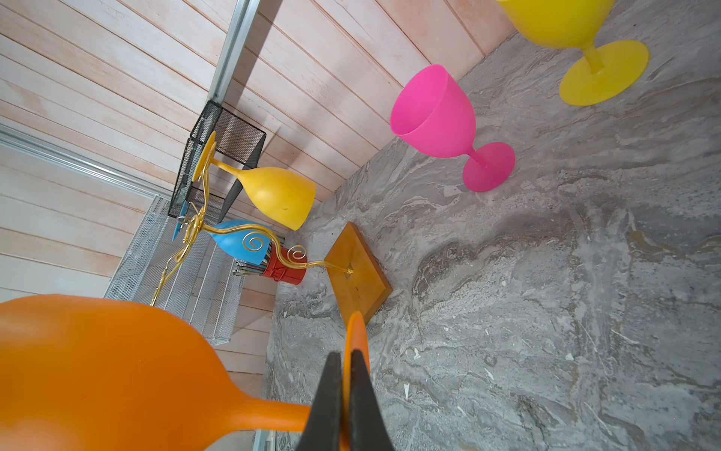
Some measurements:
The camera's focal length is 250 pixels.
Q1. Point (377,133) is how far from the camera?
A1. It's 0.630 metres away.

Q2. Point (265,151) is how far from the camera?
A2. It's 0.707 metres away.

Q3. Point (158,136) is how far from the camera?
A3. It's 0.677 metres away.

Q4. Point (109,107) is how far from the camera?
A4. It's 0.615 metres away.

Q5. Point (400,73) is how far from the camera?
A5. It's 0.514 metres away.

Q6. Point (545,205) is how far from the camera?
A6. It's 0.298 metres away.

